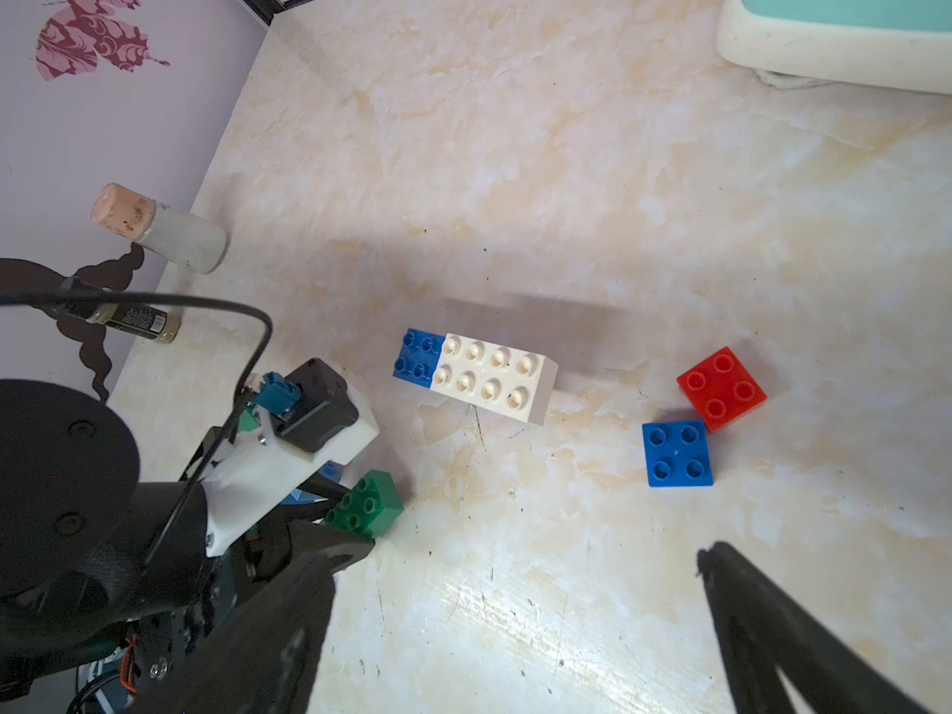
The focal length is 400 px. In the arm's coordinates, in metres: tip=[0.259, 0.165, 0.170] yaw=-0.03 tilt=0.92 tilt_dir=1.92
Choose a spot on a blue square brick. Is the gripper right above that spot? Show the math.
Blue square brick: at (672, 440)
Going straight down, the gripper lands at: (641, 537)
Error right in the image ≈ 0.025 m
Error up in the image ≈ 0.049 m
Image right, in the arm's axes = (cos(yaw), sin(yaw)) = (cos(-0.03), sin(-0.03)) = (1.000, -0.030)
Image up, in the arm's axes = (-sin(yaw), cos(yaw)) = (0.030, 1.000)
Move = error right · image right + error up · image up = 0.025 · (1.000, -0.030) + 0.049 · (0.030, 1.000) = (0.026, 0.048) m
Target = tip + move = (0.259, 0.165) + (0.026, 0.048) = (0.285, 0.213) m
Distance to move = √(0.026² + 0.048²) = 0.055 m
Lined up (within 0.02 m)? 0.055 ≥ 0.02, so no
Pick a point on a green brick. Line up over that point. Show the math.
Green brick: at (370, 507)
Going straight down, the gripper lands at: (641, 537)
Error right in the image ≈ -0.182 m
Error up in the image ≈ 0.015 m
Image right, in the arm's axes = (cos(yaw), sin(yaw)) = (cos(-0.03), sin(-0.03)) = (1.000, -0.030)
Image up, in the arm's axes = (-sin(yaw), cos(yaw)) = (0.030, 1.000)
Move = error right · image right + error up · image up = -0.182 · (1.000, -0.030) + 0.015 · (0.030, 1.000) = (-0.182, 0.020) m
Target = tip + move = (0.259, 0.165) + (-0.182, 0.020) = (0.077, 0.185) m
Distance to move = √((-0.182)² + 0.020²) = 0.183 m
Lined up to begin with (within 0.02 m)? 0.183 ≥ 0.02, so no
